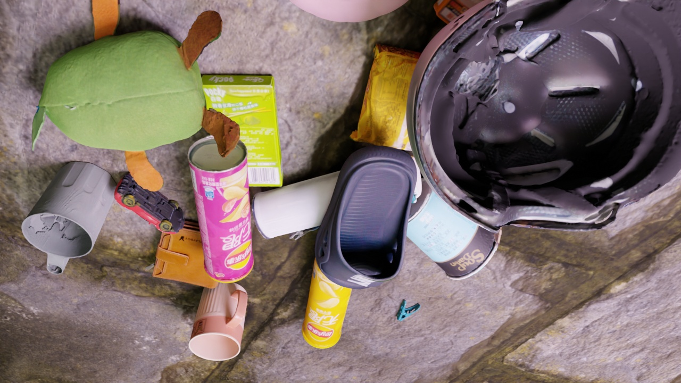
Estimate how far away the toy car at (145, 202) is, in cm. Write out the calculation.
Edge pixels: (117, 183), (183, 226)
Actual size parallel to the image plane ≈ 11.0 cm
Size in pixels = sqrt((183 - 117)^2 + (226 - 183)^2) = 79 px
Focal length ≈ 490 px
Distance from the camera = focal length * actual size / size in pixels = 490 * 11.0 / 79 = 68.2 cm
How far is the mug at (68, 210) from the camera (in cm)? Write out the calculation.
Edge pixels: (112, 177), (47, 269)
Actual size parallel to the image plane ≈ 15.2 cm
Size in pixels = sqrt((112 - 47)^2 + (269 - 177)^2) = 113 px
Distance from the camera = focal length * actual size / size in pixels = 490 * 15.2 / 113 = 65.9 cm
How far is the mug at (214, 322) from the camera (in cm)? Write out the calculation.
Edge pixels: (225, 283), (213, 360)
Actual size parallel to the image plane ≈ 13.0 cm
Size in pixels = sqrt((225 - 213)^2 + (360 - 283)^2) = 78 px
Distance from the camera = focal length * actual size / size in pixels = 490 * 13.0 / 78 = 81.7 cm
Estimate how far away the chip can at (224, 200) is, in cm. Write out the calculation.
Edge pixels: (211, 136), (223, 282)
Actual size parallel to the image plane ≈ 19.2 cm
Size in pixels = sqrt((223 - 211)^2 + (282 - 136)^2) = 146 px
Distance from the camera = focal length * actual size / size in pixels = 490 * 19.2 / 146 = 64.4 cm
